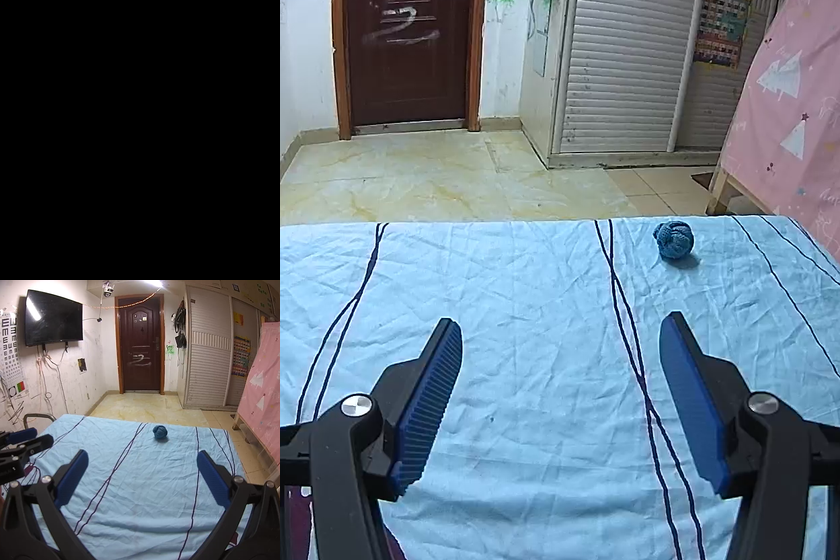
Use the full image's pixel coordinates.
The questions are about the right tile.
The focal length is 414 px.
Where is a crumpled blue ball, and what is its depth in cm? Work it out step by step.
Pixel: (673, 241)
Edges: (669, 221), (682, 261)
Apparent size = sqrt((682 - 669)^2 + (261 - 221)^2) = 42 px
Physical size: about 3.7 cm
Distance from the camera = focal length * physical size / apparent size = 414 * 3.7 / 42 = 36.5 cm
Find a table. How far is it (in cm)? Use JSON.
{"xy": [515, 290], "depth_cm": 31.1}
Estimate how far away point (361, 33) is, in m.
2.039
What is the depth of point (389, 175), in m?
1.951
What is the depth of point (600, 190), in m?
2.047
